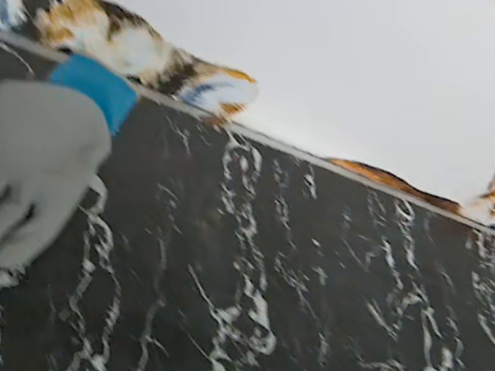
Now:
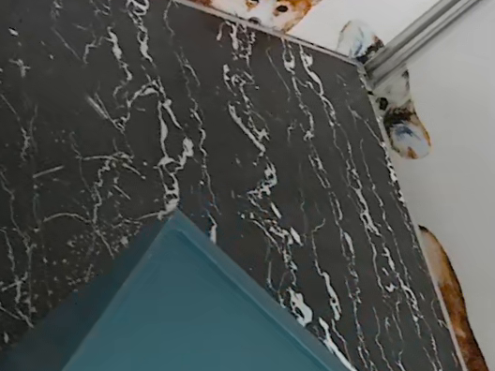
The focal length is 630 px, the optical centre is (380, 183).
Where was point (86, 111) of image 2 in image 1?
[368, 318]
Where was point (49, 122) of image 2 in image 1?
[341, 328]
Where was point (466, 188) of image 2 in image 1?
out of view
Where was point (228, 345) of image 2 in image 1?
out of view
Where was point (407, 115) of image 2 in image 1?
out of view
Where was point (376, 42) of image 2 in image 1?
out of view
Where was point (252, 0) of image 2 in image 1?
out of view
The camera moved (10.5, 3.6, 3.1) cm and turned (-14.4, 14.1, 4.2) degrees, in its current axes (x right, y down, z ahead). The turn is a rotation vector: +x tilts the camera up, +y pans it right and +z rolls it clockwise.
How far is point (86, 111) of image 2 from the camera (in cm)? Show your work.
Match in image 1: (368, 318)
Lens distortion: small, but non-square pixels can throw off triangulation
Estimated depth: about 56.1 cm
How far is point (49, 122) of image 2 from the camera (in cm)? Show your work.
Match in image 1: (341, 328)
Lens distortion: small, but non-square pixels can throw off triangulation
Estimated depth: about 52.8 cm
